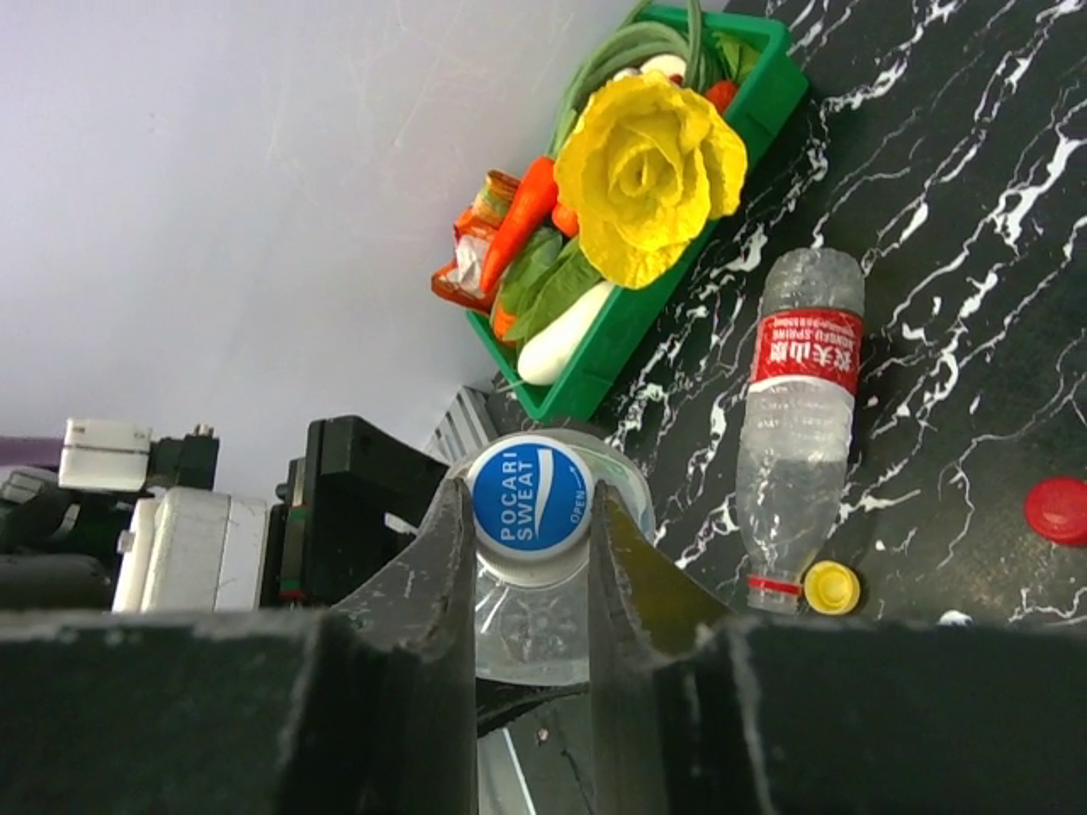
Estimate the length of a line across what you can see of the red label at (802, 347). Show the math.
Actual span ≈ 6.0 cm
Opposite edges: (756, 343), (858, 352)
Span in pixels = √((858 − 756)² + (352 − 343)²) = 102 px
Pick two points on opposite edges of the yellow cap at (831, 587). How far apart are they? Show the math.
Actual span ≈ 3.2 cm
Opposite edges: (804, 587), (860, 587)
Span in pixels = 860 − 804 = 56 px
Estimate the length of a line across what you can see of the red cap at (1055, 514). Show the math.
Actual span ≈ 3.1 cm
Opposite edges: (1055, 477), (1055, 542)
Span in pixels = 542 − 477 = 65 px
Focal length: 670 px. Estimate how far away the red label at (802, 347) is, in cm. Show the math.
Depth = focal length × actual span / span in pixels = 670 × 6.0 / 102 = 39.4 cm
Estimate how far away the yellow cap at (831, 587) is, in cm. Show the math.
Depth = focal length × actual span / span in pixels = 670 × 3.2 / 56 = 38.3 cm
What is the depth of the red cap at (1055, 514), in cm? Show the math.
Depth = focal length × actual span / span in pixels = 670 × 3.1 / 65 = 32.0 cm
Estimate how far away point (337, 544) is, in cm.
22.2
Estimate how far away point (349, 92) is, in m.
0.630
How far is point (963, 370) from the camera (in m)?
0.379
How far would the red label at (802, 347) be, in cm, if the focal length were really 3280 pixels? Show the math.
Depth = focal length × actual span / span in pixels = 3280 × 6.0 / 102 = 192.9 cm
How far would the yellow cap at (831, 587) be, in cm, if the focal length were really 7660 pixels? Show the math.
Depth = focal length × actual span / span in pixels = 7660 × 3.2 / 56 = 437.7 cm
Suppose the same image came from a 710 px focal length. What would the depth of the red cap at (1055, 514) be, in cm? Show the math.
Depth = focal length × actual span / span in pixels = 710 × 3.1 / 65 = 33.9 cm
